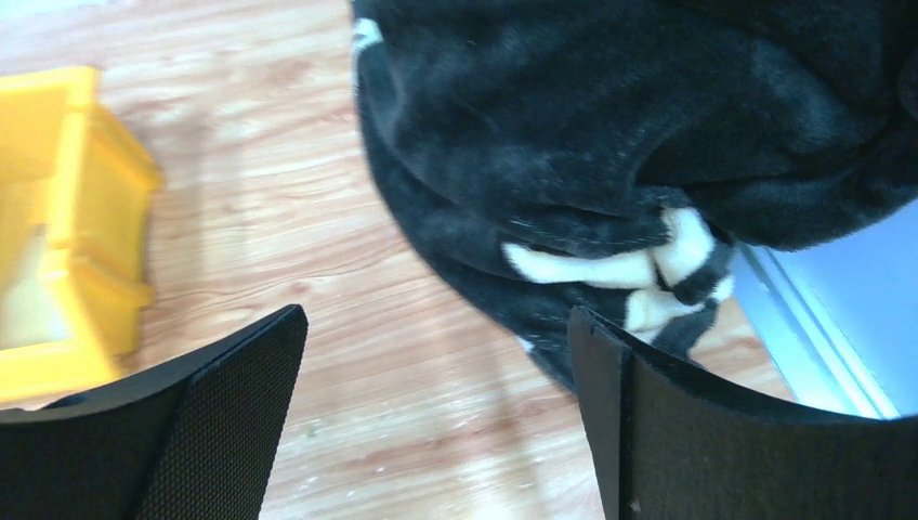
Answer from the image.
Which side would I find the blanket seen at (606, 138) on relative to my fingers, left or right?
Answer:
Right.
Which side would I find the yellow three-compartment bin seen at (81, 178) on relative to my fingers, left or right?
Answer:
Left.
remaining gripper advance to the yellow three-compartment bin?
Answer:
10.9 cm.
How deep is the blanket relative to the fingertips, in the gripper's pointing direction?
Answer:
7.2 cm.
